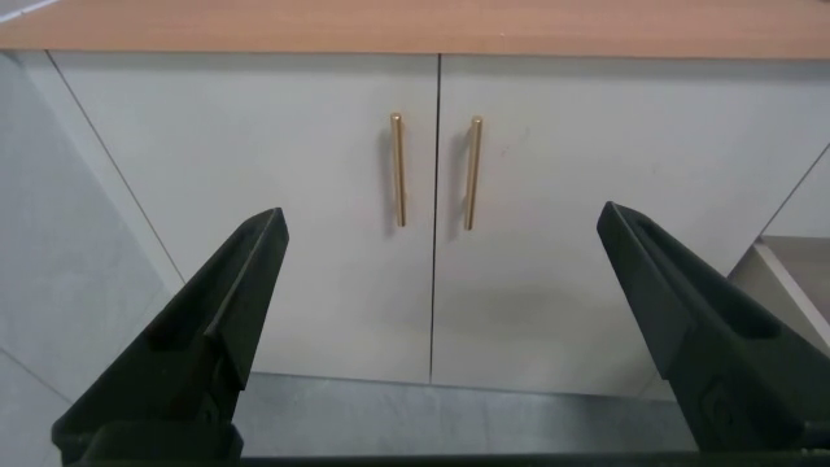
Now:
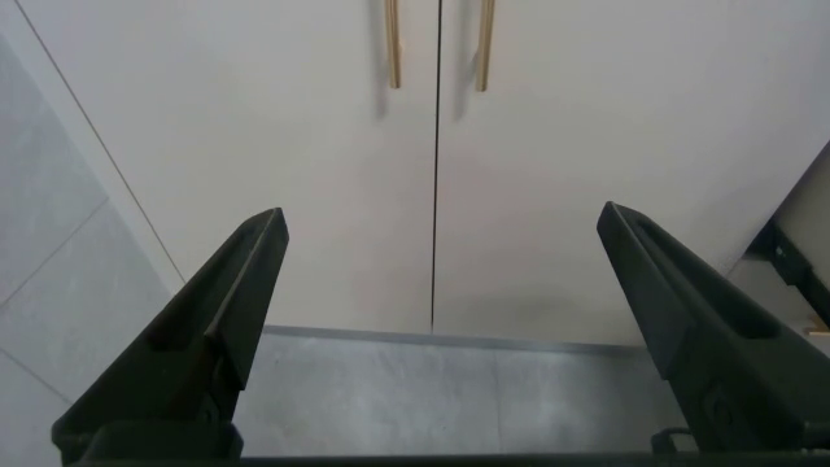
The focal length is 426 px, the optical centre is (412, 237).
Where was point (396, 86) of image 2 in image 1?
[402, 223]
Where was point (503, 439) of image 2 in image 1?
out of view
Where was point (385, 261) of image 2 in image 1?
[391, 332]
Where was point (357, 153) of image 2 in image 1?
[369, 259]
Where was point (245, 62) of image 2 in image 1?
[283, 200]
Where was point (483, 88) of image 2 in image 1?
[469, 225]
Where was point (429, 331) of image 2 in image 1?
[428, 380]
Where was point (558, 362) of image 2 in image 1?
[541, 404]
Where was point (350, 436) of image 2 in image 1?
out of view
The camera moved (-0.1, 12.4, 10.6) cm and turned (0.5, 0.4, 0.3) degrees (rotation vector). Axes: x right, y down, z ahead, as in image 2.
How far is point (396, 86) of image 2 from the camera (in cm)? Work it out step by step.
Match in image 1: (402, 223)
Lens distortion: small
Corrected for the turn = (402, 223) rotated by (-0.5, -0.4, -0.3) degrees = (399, 227)
Disparity in y = 227 − 86 = 141 px
Pixels from centre = 227 − 237 = -10 px
Depth = (focal length × move down − pixels from centre × move ahead) ÷ disparity = (426 × 12.4 − (-10) × 10.6) ÷ 141 = (5282.4 − (-106)) ÷ 141 = 5388.4 ÷ 141 = 38.2 cm
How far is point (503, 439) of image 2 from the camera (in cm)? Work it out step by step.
Match in image 1: out of view, so can't triangulate
Depth by eye ≈ 67.4 cm
